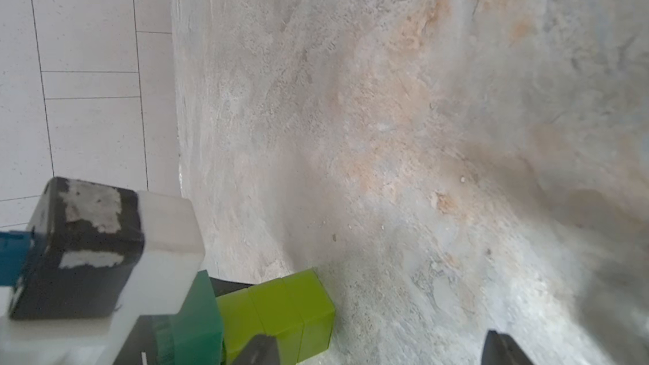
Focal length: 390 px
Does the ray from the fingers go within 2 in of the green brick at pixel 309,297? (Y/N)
N
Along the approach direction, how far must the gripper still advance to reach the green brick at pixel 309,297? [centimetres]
9.1
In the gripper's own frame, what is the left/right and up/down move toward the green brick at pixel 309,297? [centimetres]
left by 4.0, down by 8.6
